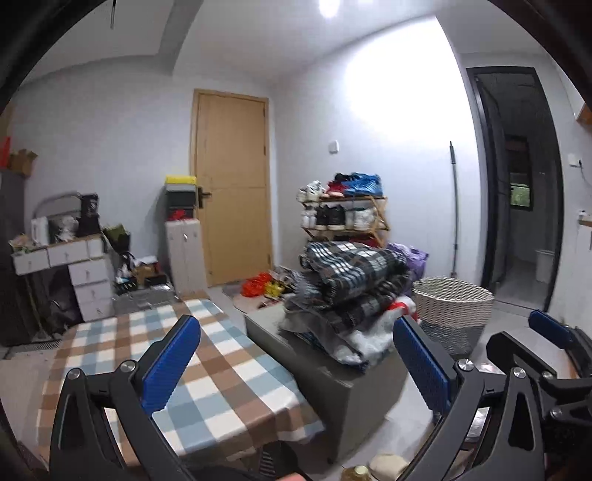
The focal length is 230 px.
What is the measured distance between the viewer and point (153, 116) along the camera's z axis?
145.5 cm

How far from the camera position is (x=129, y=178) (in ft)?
4.814

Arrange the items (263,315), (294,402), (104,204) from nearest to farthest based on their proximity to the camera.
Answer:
(294,402) → (263,315) → (104,204)

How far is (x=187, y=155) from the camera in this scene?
176.2cm

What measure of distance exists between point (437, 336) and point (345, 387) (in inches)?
25.54

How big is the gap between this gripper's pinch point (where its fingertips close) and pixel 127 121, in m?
2.201

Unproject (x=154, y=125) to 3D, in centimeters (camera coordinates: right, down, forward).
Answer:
(-124.5, -111.2, 148.8)

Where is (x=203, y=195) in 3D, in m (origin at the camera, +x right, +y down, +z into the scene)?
(-0.847, -0.522, 1.922)

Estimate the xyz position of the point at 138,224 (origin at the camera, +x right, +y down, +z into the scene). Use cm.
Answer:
(-134.0, -24.0, 159.9)

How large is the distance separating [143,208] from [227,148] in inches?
37.93

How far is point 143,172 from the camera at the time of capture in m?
1.537

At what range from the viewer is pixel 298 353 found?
0.359 metres

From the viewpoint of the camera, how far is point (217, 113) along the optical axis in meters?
1.819

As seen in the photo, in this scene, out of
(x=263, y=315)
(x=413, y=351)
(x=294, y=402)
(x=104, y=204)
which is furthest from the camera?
(x=104, y=204)

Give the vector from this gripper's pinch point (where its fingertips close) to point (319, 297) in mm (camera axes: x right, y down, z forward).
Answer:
(34, 30, 192)

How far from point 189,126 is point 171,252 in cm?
120.0

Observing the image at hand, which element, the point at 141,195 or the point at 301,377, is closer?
the point at 301,377

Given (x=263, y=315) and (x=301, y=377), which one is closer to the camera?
(x=301, y=377)

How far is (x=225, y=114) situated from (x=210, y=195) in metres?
0.851

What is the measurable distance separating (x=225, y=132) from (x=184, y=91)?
616mm

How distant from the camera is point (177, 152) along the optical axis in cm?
169.5

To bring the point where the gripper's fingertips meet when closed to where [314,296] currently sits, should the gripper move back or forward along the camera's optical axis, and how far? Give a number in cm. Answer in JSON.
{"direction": "forward", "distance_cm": 19.5}

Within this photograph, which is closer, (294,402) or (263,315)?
(294,402)

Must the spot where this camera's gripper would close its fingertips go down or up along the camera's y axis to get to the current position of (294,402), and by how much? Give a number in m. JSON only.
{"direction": "down", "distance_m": 0.198}

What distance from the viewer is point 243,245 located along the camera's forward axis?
2262 mm

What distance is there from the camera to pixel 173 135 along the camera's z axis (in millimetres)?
1630

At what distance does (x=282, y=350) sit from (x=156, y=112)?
2.155 m
